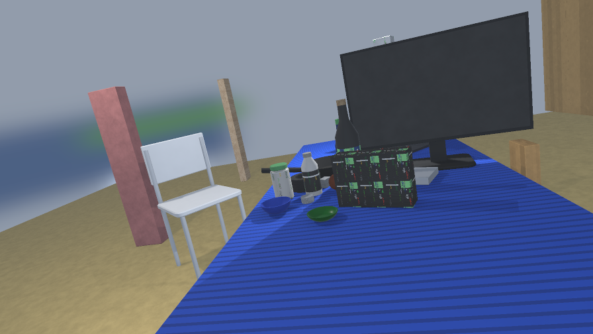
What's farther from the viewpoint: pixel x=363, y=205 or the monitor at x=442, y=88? monitor at x=442, y=88
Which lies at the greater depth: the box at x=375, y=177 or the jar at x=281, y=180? jar
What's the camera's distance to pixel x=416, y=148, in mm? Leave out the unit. 1509
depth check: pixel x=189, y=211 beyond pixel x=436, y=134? Yes.
